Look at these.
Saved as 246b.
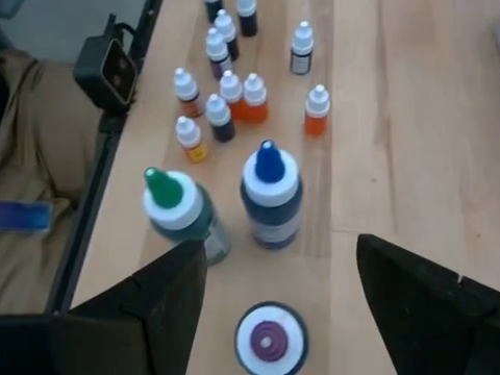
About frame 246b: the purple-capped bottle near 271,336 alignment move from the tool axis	left: 0.00 m, then down: 0.04 m
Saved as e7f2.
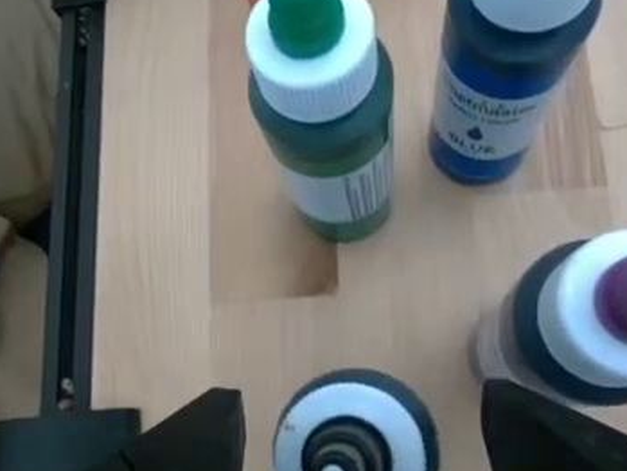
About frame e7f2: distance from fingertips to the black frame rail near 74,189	0.17 m
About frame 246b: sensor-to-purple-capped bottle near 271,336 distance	0.13 m
